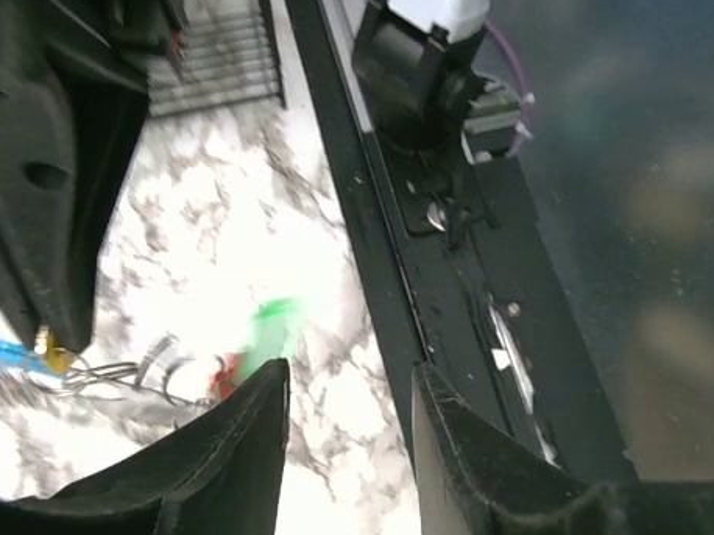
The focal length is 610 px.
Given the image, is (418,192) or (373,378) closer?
(373,378)

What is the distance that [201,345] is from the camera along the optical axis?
47.9 cm

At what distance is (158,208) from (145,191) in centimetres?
2.0

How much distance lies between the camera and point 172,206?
1.726 feet

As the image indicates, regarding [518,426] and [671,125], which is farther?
[671,125]

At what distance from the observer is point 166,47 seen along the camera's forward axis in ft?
0.45

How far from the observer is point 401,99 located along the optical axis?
439 millimetres

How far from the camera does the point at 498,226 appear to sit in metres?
0.52

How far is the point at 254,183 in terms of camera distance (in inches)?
21.08

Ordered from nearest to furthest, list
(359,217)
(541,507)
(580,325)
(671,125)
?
(541,507)
(580,325)
(359,217)
(671,125)

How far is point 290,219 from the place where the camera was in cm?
52.3

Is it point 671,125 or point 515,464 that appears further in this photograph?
point 671,125

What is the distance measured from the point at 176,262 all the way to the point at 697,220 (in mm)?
449

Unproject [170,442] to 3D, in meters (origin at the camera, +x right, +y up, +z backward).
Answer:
(-0.029, -0.027, -0.095)

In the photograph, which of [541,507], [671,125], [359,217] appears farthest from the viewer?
[671,125]

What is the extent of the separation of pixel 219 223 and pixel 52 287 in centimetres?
37.1

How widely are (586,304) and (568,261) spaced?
40 millimetres

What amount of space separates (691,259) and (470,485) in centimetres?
51.7

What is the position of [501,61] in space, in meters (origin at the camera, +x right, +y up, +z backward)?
(0.138, 0.197, -0.589)

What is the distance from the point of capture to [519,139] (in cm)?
55.4

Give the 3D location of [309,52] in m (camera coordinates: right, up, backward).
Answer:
(-0.045, 0.204, -0.592)

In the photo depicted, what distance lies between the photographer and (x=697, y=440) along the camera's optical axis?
454 millimetres

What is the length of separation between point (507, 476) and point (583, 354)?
0.43 meters
